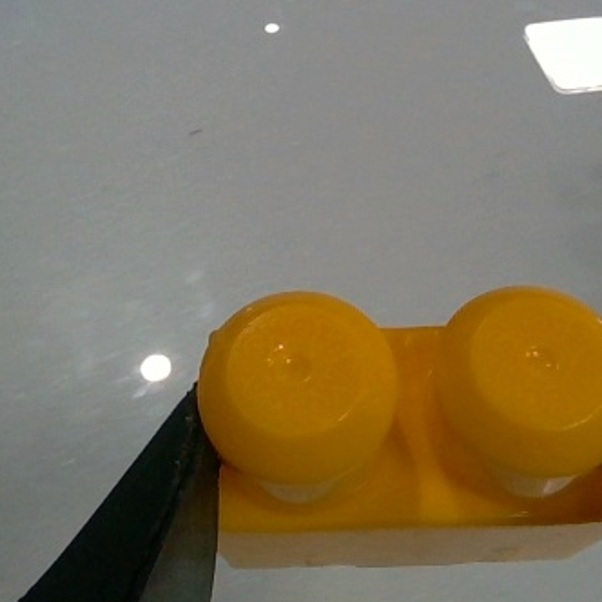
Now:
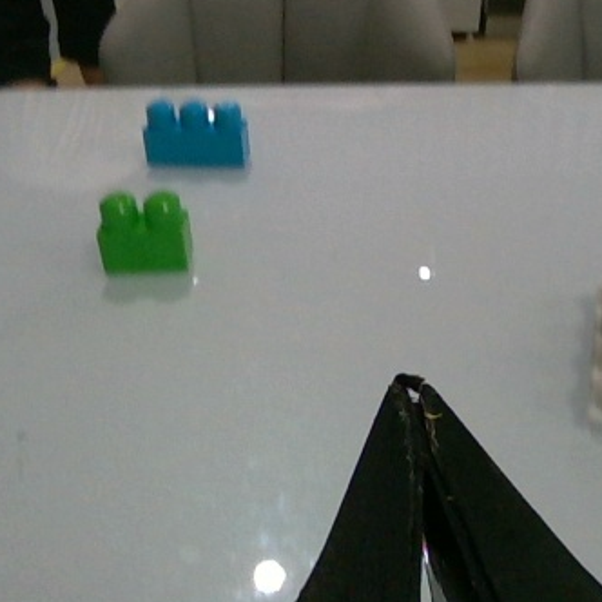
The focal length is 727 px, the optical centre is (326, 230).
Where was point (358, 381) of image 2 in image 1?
hidden
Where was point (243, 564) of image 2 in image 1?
out of view
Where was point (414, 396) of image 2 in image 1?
on the gripper
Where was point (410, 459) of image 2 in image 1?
on the gripper
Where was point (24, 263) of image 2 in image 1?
out of view
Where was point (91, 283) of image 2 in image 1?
out of view
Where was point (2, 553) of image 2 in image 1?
out of view
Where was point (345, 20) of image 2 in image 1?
out of view
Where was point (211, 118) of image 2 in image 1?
out of view
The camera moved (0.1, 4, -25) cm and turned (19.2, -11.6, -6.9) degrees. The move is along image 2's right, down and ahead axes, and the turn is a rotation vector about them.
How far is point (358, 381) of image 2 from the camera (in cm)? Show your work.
Same point in image 1: hidden, so can't triangulate
Depth: about 45.2 cm
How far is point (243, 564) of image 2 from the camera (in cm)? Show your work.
Same point in image 1: out of view, so can't triangulate
Depth: about 34.7 cm
